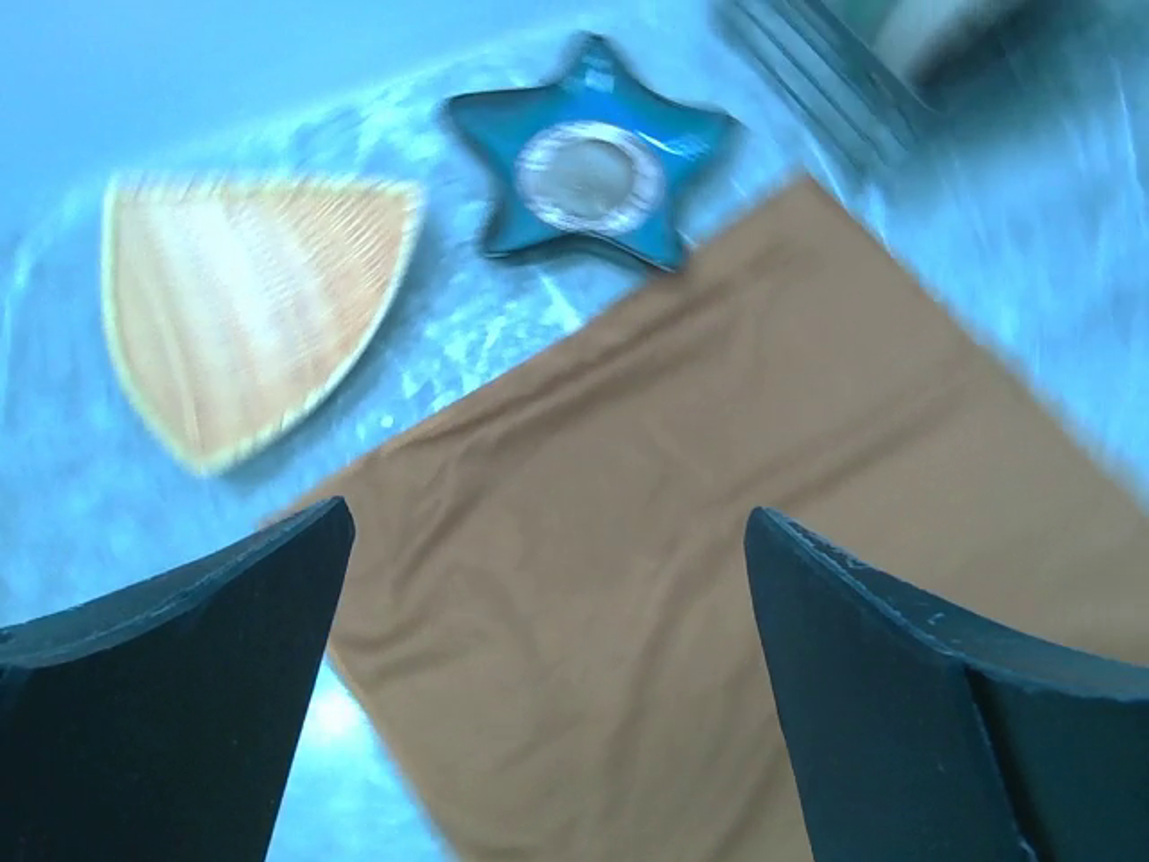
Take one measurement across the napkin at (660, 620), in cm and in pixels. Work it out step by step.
Actual size: about 48.2 cm
Endpoints: (411, 782), (1025, 385)
Apparent size = sqrt((1025 - 411)^2 + (782 - 385)^2) = 731 px
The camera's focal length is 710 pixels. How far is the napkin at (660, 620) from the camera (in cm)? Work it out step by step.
Depth = focal length * actual size / apparent size = 710 * 48.2 / 731 = 46.8 cm
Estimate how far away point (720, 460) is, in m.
0.467
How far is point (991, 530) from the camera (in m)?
0.455
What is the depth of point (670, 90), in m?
0.576
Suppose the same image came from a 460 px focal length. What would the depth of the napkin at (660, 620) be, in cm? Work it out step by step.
Depth = focal length * actual size / apparent size = 460 * 48.2 / 731 = 30.3 cm
